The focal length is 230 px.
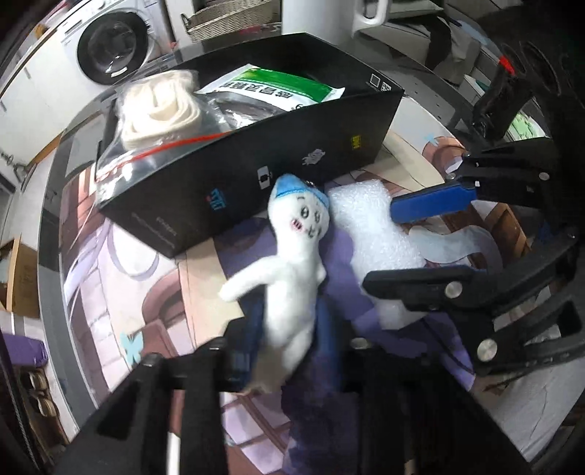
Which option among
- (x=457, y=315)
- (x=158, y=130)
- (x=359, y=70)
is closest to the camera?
(x=457, y=315)

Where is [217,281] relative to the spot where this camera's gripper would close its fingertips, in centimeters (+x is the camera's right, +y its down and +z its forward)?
(-4.6, -1.1, 0.4)

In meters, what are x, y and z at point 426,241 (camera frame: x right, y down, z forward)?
(0.098, -0.001, 0.143)

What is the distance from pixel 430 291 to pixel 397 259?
0.063 m

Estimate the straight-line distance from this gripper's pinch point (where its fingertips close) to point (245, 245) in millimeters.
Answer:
46

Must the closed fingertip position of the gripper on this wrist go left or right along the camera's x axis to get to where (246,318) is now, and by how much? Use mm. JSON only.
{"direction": "left", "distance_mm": 20}

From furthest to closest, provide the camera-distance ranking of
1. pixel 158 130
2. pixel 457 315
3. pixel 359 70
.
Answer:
pixel 359 70
pixel 158 130
pixel 457 315

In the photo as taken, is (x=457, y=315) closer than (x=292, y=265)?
Yes

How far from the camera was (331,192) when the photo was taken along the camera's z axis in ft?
0.500

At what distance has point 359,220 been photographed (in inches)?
5.66

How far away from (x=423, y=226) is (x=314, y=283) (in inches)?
3.89

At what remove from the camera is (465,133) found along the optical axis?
29.26 inches

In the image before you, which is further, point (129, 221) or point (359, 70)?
point (359, 70)

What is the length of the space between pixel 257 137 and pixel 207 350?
89 millimetres

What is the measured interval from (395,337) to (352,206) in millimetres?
90

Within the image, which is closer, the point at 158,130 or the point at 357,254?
the point at 158,130

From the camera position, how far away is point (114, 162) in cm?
7.7

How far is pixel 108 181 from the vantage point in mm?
74

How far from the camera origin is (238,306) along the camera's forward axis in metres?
0.129

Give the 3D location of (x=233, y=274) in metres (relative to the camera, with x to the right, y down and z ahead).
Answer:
(-0.036, 0.019, 0.136)

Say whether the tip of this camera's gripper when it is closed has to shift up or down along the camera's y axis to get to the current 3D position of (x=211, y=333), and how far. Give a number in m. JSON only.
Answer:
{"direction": "down", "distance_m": 0.020}

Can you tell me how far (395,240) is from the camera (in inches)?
5.49

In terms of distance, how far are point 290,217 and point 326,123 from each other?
52 millimetres

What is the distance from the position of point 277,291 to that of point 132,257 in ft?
0.390

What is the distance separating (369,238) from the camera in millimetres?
140

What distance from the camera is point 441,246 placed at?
0.142 metres

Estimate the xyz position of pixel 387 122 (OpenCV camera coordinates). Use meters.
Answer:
(0.063, -0.080, 0.123)
